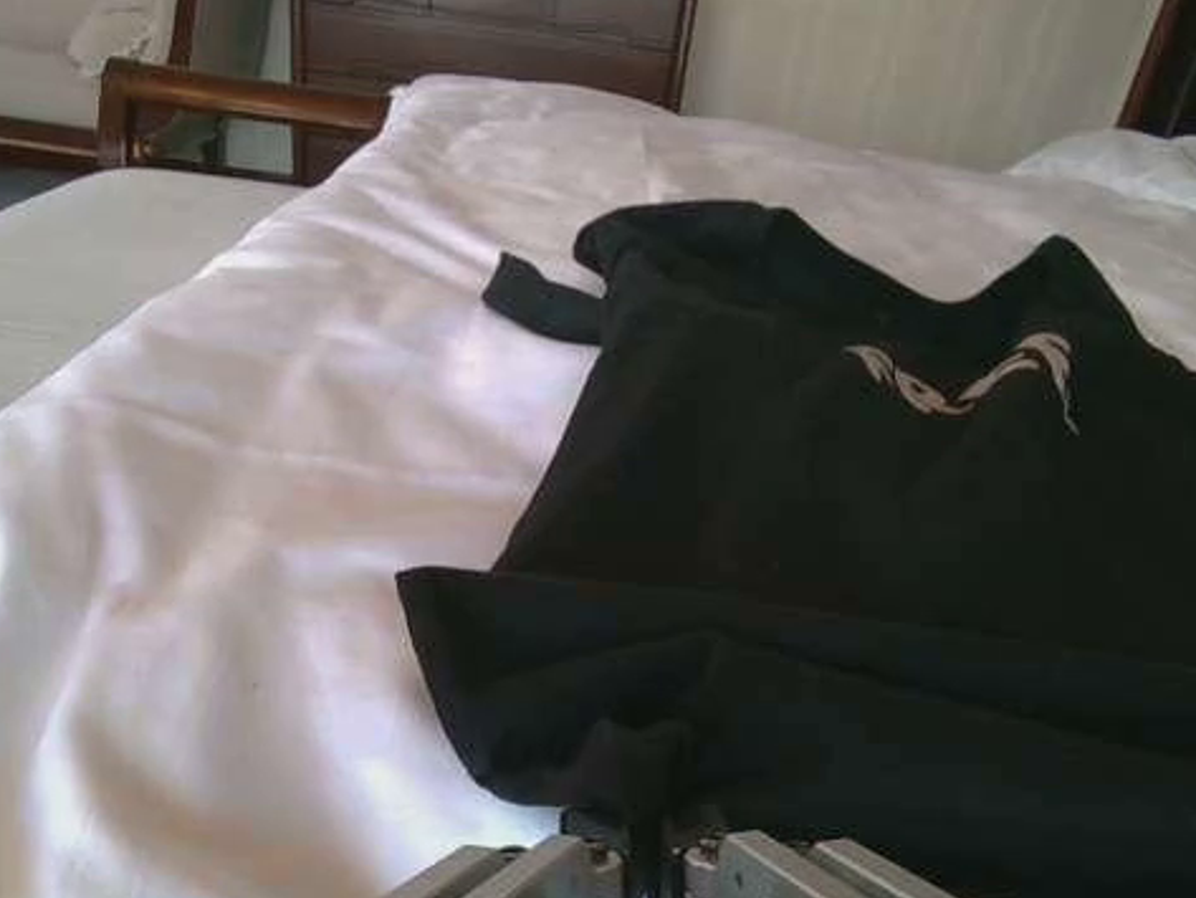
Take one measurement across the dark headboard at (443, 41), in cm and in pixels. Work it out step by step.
Real span ≈ 112.9 cm
Opposite edges: (294, 41), (689, 41)
Span in the image = 689 − 294 = 395 px
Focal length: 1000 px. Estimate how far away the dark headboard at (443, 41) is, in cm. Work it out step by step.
Distance = focal length × real span ÷ span in the image = 1000 × 112.9 ÷ 395 = 285.8 cm
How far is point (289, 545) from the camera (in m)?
0.316
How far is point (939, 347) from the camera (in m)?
0.562
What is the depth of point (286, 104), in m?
1.587
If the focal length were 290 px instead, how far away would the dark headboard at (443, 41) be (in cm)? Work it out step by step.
Distance = focal length × real span ÷ span in the image = 290 × 112.9 ÷ 395 = 82.9 cm
